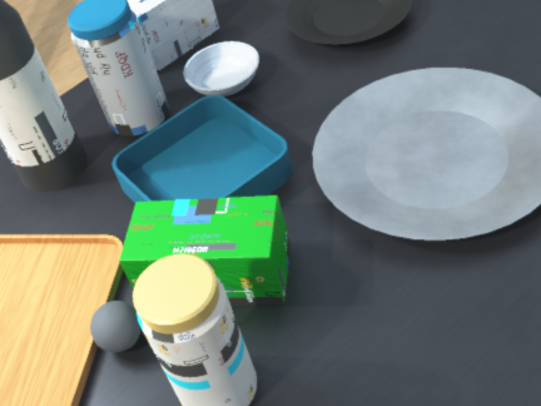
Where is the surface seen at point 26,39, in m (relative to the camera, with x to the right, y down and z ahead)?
(-0.232, -0.155, 0.723)

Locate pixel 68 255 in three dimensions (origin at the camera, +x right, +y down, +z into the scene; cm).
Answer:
(-19.6, 5.1, 75.2)

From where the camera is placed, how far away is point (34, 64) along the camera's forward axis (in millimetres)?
735

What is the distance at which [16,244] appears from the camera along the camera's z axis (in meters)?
0.77

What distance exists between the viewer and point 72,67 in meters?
2.35

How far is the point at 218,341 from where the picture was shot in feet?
1.77

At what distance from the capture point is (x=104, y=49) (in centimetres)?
76.5

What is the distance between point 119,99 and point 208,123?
100mm

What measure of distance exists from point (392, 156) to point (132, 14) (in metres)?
0.30

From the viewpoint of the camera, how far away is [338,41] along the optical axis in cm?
87.8

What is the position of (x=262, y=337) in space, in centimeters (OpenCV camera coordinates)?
(-0.7, 11.1, 65.3)

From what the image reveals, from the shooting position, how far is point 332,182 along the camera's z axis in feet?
2.41

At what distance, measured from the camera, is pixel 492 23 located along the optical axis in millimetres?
875

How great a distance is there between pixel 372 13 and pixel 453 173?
10.99 inches

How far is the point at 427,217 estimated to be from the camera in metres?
0.69
